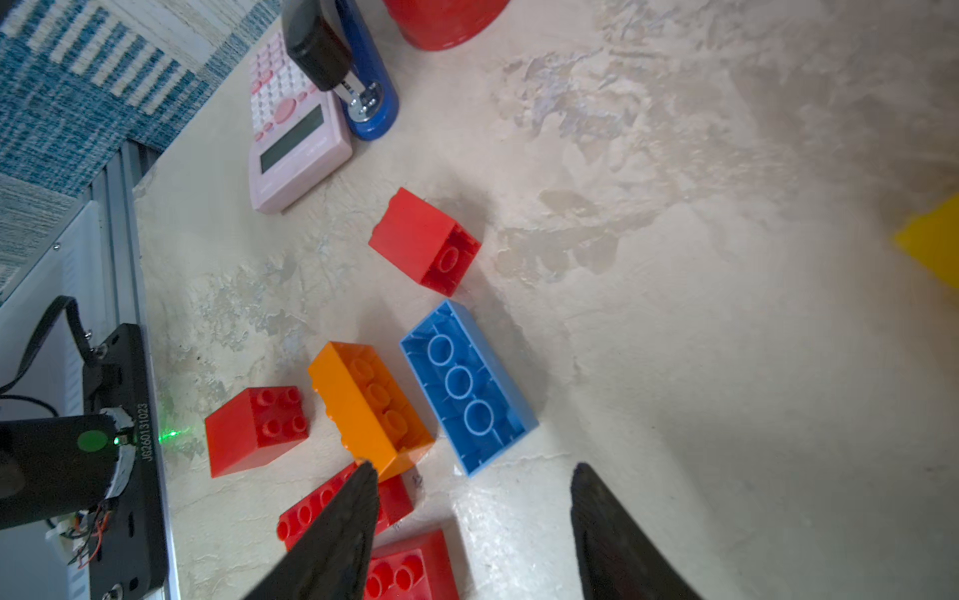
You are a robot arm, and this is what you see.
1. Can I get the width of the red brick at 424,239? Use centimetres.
It's about 3.2 centimetres across.
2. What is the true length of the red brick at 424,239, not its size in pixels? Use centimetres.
I'd say 5.0 centimetres.
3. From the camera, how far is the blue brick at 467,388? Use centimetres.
Close to 15.4 centimetres.
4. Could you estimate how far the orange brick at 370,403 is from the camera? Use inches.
Its depth is about 6.2 inches.
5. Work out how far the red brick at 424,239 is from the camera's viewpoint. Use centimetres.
15.8 centimetres, roughly.
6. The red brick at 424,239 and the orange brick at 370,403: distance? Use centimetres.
The distance is about 7.6 centimetres.
